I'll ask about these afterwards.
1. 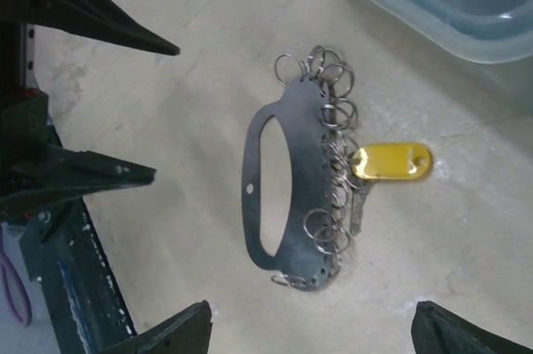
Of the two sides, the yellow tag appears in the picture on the right.
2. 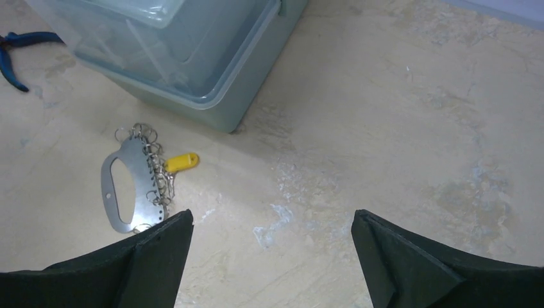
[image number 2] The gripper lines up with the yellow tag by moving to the left.
